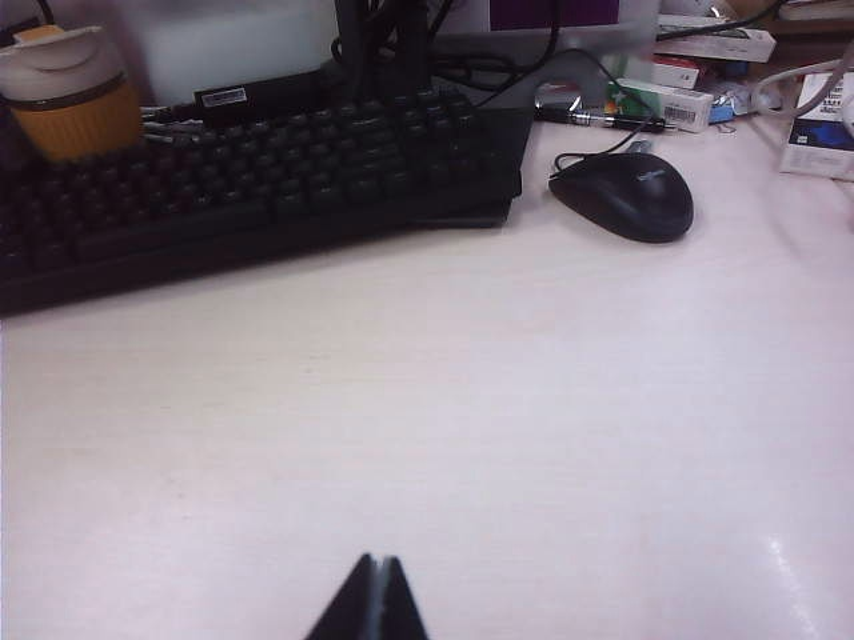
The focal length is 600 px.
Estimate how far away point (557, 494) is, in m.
0.245
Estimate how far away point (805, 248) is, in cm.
36.8
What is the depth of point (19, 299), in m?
0.366
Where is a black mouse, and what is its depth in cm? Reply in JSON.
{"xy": [633, 194], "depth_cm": 37.8}
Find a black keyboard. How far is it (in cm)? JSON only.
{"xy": [208, 200], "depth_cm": 39.3}
